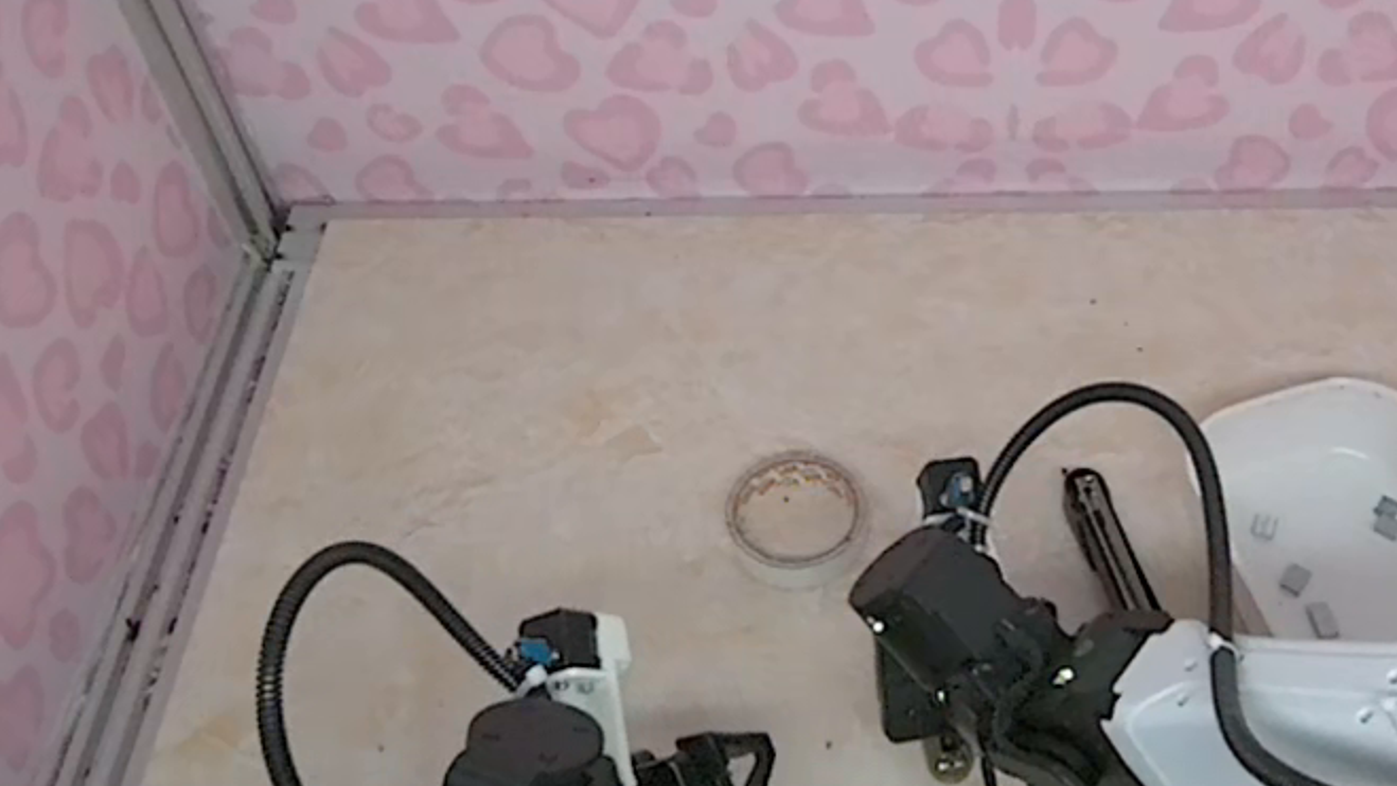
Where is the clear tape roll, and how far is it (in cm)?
(791, 507), 105.6 cm
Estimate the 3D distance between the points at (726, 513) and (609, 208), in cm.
33.5
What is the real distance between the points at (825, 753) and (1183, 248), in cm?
48.6
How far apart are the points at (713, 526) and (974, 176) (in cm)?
37.2
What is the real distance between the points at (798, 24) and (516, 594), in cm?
44.4
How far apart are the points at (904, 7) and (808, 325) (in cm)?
23.9
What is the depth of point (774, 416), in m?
1.113
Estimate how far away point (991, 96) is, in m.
1.193
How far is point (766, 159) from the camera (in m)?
1.236
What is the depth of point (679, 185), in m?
1.260
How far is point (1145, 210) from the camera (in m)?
1.221
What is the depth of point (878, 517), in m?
1.050
